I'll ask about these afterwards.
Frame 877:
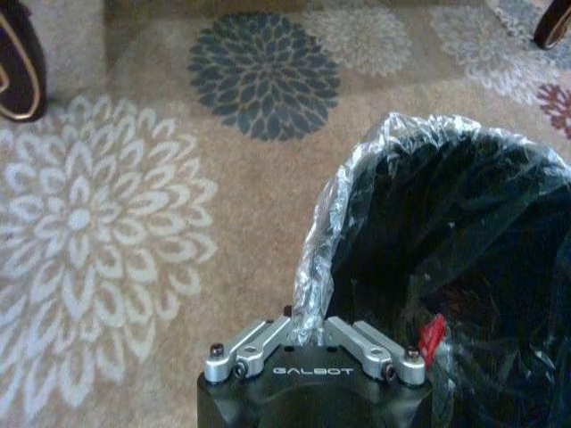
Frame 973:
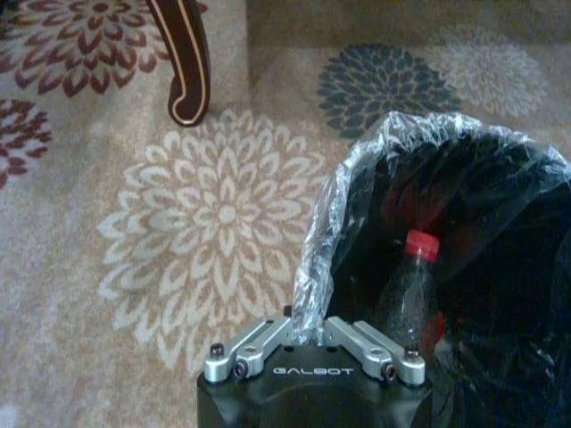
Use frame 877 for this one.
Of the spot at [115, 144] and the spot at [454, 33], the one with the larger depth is the spot at [454, 33].
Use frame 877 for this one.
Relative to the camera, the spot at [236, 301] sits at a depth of 0.46 meters.
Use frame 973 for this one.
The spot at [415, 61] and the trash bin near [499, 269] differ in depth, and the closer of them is the trash bin near [499, 269].
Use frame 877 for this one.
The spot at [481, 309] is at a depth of 0.25 meters.
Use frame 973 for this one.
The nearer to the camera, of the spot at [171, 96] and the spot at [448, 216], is the spot at [448, 216].
